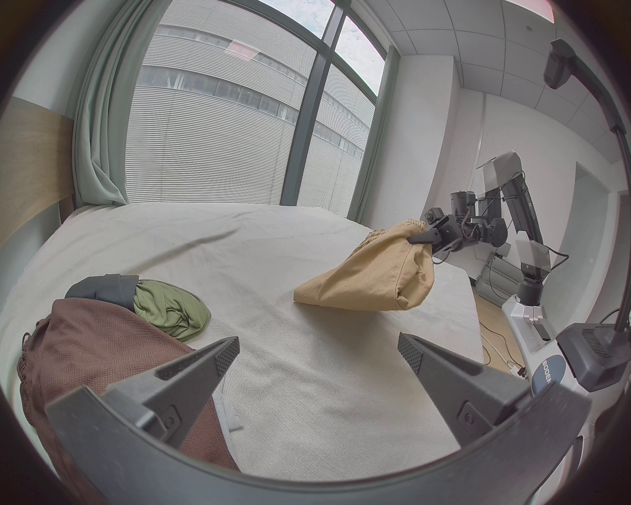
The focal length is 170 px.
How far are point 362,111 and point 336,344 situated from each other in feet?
7.883

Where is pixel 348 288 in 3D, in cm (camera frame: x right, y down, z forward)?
(5.0, 5.3, 24.8)

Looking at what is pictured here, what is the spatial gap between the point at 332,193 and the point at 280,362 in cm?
192.6

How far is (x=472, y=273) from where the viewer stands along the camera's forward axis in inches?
78.24

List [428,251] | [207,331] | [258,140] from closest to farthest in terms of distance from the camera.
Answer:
[207,331] < [428,251] < [258,140]

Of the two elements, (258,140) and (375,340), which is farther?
(258,140)

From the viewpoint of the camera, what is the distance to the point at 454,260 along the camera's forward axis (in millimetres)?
2130

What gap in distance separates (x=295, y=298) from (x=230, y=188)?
1.147 m

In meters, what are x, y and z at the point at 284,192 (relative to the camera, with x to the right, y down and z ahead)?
(-0.290, -0.568, 1.527)

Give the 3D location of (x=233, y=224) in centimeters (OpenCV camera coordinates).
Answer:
(-35.6, -12.5, 68.8)

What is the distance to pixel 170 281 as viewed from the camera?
287 millimetres

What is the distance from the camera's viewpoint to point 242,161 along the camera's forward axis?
112.0 centimetres

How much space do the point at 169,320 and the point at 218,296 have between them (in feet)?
0.369

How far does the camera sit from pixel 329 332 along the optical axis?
0.295 meters

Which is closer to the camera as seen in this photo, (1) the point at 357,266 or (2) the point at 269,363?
(2) the point at 269,363

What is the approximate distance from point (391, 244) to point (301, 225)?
2.278 feet

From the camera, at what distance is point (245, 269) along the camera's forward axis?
407 millimetres

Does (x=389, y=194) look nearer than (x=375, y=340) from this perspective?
No

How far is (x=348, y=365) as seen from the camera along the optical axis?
0.788 ft

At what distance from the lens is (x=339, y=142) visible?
1.650m

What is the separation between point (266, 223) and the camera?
0.802 m

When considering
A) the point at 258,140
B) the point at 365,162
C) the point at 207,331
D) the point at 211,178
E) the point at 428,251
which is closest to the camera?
the point at 207,331

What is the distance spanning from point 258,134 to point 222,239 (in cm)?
106.6
